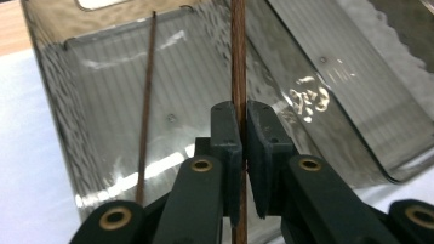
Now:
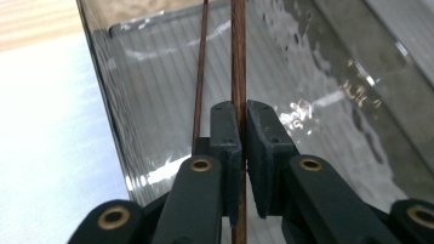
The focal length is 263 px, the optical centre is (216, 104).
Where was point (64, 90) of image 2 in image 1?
[21, 100]
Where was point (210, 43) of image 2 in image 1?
[158, 53]
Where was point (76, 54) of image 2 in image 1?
[33, 66]
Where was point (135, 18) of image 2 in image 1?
[88, 32]
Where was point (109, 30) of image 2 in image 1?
[64, 43]
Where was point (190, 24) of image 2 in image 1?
[140, 36]
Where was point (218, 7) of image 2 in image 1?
[165, 20]
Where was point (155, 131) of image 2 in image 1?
[107, 134]
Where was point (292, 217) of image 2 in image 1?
on the gripper
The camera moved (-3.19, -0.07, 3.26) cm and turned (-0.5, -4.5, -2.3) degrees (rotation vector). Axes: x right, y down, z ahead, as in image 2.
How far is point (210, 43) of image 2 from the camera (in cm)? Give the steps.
Same point in image 1: (158, 53)
Lens distortion: small
With the camera's turn undone = (158, 53) rotated by (0.5, 4.5, 2.3) degrees = (181, 49)
Shift in x = 181 - 210 = -29 px
Pixels from centre = 181 - 216 = -35 px
Depth = (focal length · move right - pixels from centre · move ahead) / shift = (263 · (-3.19) - (-35) · 3.26) / (-29) = (-838.97 - (-114.1)) / (-29) = -724.87 / (-29) = 25.0 cm
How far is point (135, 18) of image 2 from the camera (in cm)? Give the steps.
Same point in image 1: (88, 32)
Lens distortion: small
With the camera's turn undone = (88, 32) rotated by (0.5, 4.5, 2.3) degrees = (115, 27)
Shift in x = 115 - 135 = -20 px
Pixels from centre = 115 - 216 = -101 px
Depth = (focal length · move right - pixels from centre · move ahead) / shift = (263 · (-3.19) - (-101) · 3.26) / (-20) = (-838.97 - (-329.26)) / (-20) = -509.71 / (-20) = 25.5 cm
